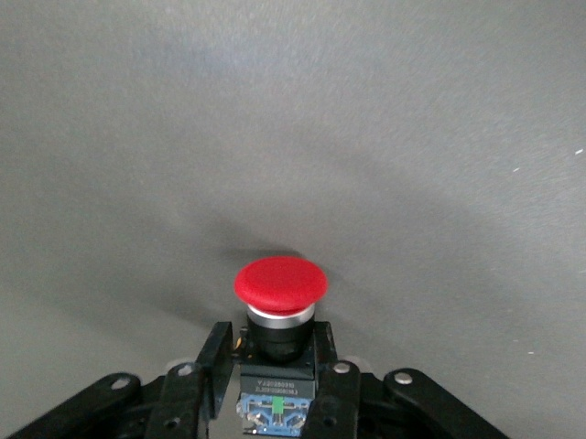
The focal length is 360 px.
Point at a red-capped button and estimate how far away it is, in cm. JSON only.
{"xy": [279, 285], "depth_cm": 14.4}
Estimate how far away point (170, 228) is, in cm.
16.7
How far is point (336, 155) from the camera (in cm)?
15.0
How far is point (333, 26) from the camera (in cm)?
13.6
